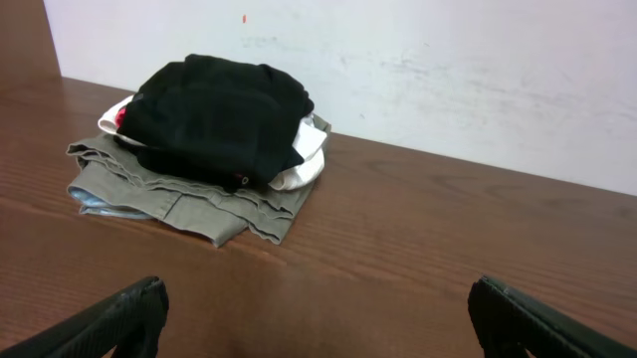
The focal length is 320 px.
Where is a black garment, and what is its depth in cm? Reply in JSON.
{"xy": [217, 109], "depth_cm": 34.9}
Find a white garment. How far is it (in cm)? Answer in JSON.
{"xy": [300, 175], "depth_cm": 38.1}
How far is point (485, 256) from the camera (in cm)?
38.5
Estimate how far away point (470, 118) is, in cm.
57.1
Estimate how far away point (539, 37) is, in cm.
49.7
